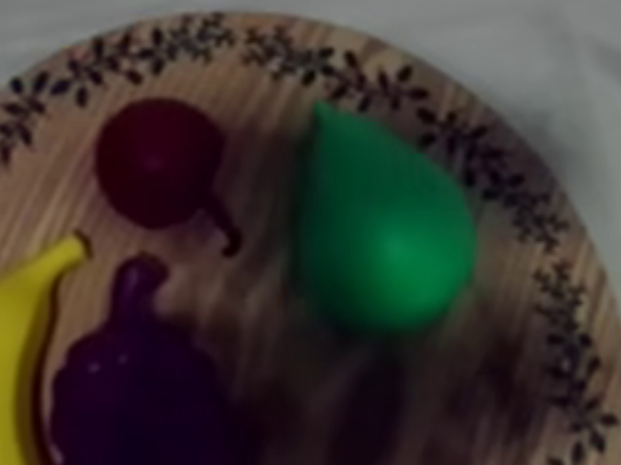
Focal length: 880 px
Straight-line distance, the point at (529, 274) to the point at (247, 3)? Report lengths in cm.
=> 15.7
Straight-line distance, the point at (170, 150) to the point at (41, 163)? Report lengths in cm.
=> 6.4
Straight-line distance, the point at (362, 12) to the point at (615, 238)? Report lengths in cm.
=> 13.9
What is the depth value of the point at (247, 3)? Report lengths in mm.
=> 350
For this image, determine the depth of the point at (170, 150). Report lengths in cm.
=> 30.0
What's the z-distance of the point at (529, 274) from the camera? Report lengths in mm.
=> 331
